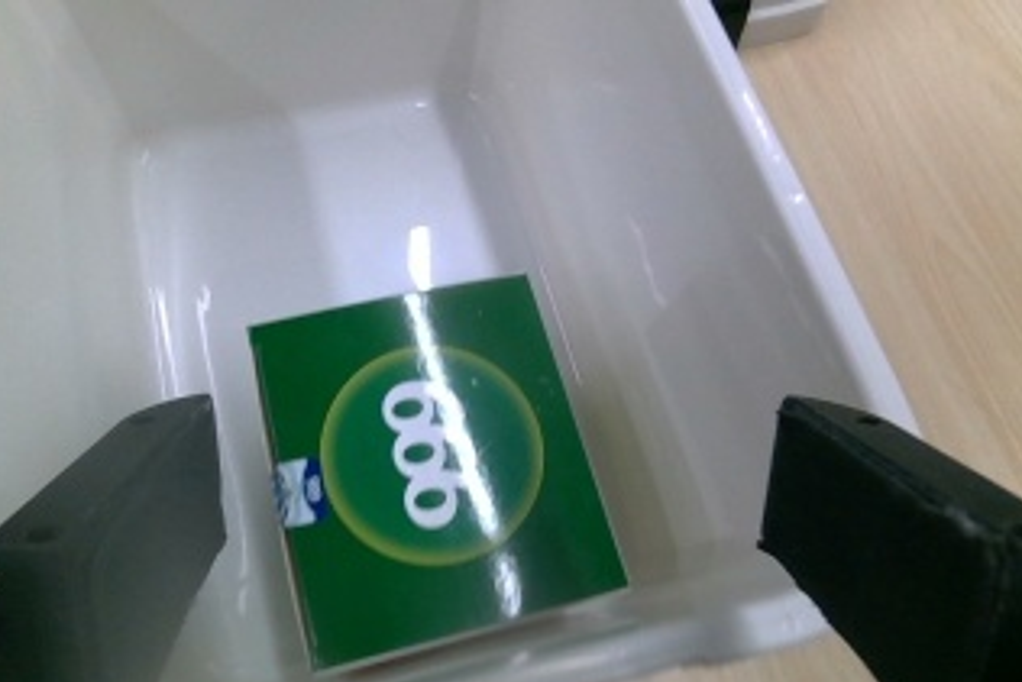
<question>Report the depth value at the green box. Measure in centimetres. Just the number.</question>
<answer>16.3</answer>
<question>Width across the green box, please. Measure in centimetres. Just the number.</question>
<answer>7.3</answer>
